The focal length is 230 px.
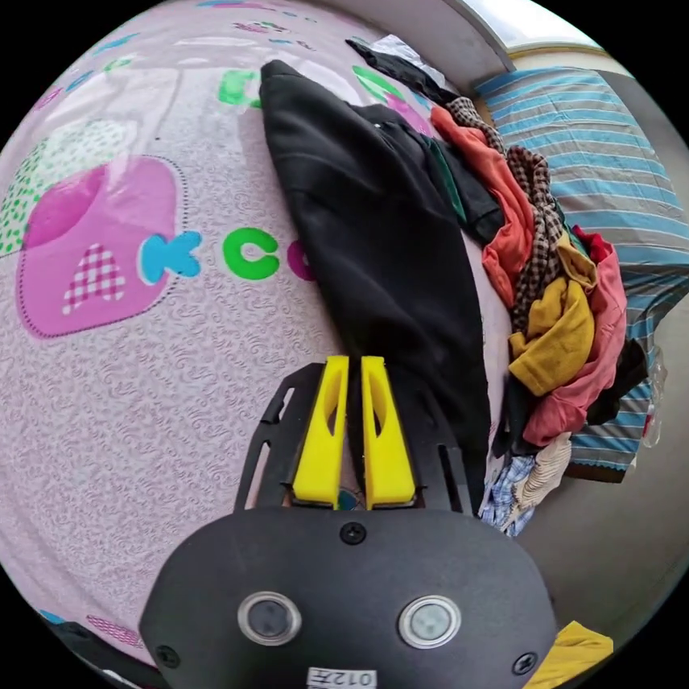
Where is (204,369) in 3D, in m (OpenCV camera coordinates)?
(-0.097, 0.016, 0.139)

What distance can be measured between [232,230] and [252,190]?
0.044m

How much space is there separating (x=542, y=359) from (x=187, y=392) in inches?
25.21

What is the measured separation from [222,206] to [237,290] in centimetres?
7.2

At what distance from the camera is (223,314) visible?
14.9 cm

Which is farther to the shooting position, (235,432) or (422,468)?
(235,432)

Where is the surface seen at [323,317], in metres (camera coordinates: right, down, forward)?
(-0.018, -0.024, 0.196)

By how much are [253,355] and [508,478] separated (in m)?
0.734

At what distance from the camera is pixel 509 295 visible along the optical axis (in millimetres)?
486

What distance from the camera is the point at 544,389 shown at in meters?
0.438

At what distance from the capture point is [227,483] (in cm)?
14.0

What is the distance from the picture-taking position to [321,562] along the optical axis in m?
0.037

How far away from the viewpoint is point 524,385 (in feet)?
1.501

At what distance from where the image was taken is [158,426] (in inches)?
4.59

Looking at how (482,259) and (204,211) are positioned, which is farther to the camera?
(482,259)

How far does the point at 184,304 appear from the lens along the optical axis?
5.22 inches

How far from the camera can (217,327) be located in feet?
0.479

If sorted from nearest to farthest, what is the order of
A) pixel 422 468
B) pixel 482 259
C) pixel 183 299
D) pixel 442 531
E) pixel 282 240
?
pixel 442 531 → pixel 422 468 → pixel 183 299 → pixel 282 240 → pixel 482 259

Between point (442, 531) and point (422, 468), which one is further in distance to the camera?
point (422, 468)

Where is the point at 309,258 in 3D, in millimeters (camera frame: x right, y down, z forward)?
(-29, -72, 183)

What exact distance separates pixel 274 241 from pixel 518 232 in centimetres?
55.7

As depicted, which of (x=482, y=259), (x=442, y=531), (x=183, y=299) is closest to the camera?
(x=442, y=531)

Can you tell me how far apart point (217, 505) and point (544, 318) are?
65.8cm
